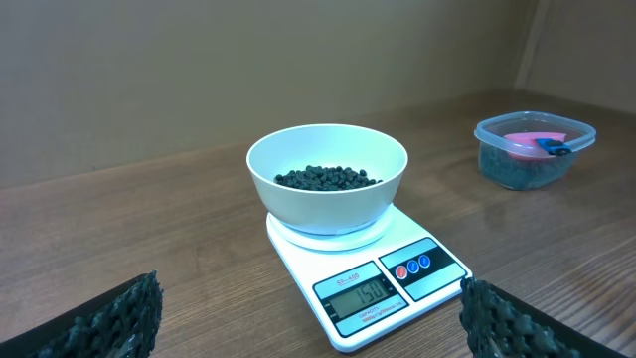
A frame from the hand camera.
the white bowl seen at [325, 213] how wide
=> about 135 mm
How far does the camera sit from the scale seen at [376, 273]?
=> about 300 mm
